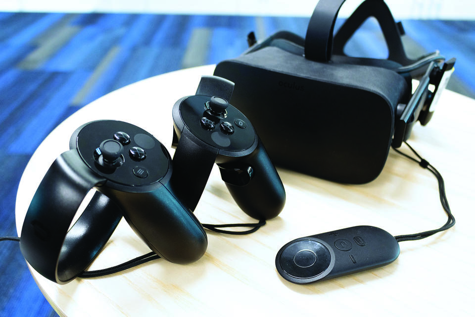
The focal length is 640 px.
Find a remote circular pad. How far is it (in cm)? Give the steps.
Pixel: (306, 258)
Endpoints: (276, 260), (334, 256)
Size in pixels = sqrt((334 - 276)^2 + (260 - 256)^2) = 58 px
True size ≈ 3.9 cm
Depth = focal length * true size / size in pixels = 640 * 3.9 / 58 = 43.0 cm
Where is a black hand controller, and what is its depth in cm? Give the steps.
Pixel: (118, 190)
Endpoints: (22, 229), (167, 184)
Size in pixels = sqrt((167 - 22)^2 + (229 - 184)^2) = 152 px
True size ≈ 9.4 cm
Depth = focal length * true size / size in pixels = 640 * 9.4 / 152 = 39.6 cm
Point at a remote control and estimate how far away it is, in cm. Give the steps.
Pixel: (336, 253)
Endpoints: (275, 265), (397, 242)
Size in pixels = sqrt((397 - 275)^2 + (265 - 242)^2) = 124 px
True size ≈ 8.4 cm
Depth = focal length * true size / size in pixels = 640 * 8.4 / 124 = 43.4 cm
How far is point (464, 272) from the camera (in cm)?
43.6
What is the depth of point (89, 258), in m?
0.424
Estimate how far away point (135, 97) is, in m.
0.632
